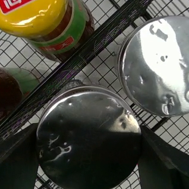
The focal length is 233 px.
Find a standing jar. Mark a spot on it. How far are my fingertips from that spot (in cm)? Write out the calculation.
Where the fingertips would meet: at (89, 129), depth ~ 14.9 cm
Standing jar: at (170, 65), depth ~ 12.7 cm
Forward = object depth - fingertip depth = 12.7 - 14.9 = -2.2 cm
Right of the fingertips ~ 4.5 cm
Down from the fingertips ~ -3.7 cm
Distance = sqrt(forward**2 + right**2 + down**2) = sqrt((-2.2)**2 + 4.5**2 + (-3.7)**2) = 6.2 cm
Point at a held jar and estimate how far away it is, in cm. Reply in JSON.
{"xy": [88, 141], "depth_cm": 12.0}
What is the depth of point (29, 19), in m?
0.087
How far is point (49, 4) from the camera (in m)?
0.086
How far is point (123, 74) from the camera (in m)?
0.130
